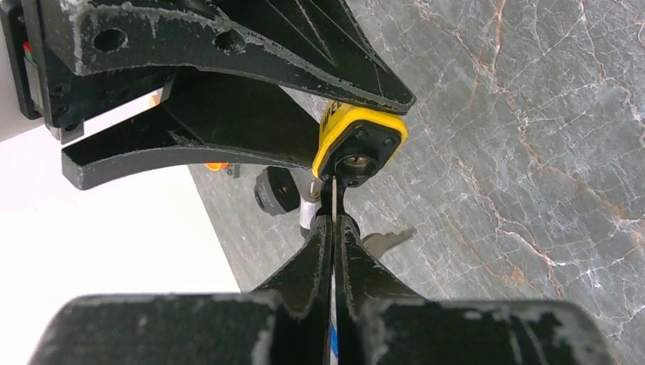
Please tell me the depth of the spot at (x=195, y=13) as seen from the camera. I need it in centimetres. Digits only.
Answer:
10
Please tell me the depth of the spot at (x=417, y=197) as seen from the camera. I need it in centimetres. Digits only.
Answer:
30
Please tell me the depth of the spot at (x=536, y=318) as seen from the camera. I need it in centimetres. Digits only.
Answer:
3
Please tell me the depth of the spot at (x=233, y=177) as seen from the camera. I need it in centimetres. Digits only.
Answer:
55
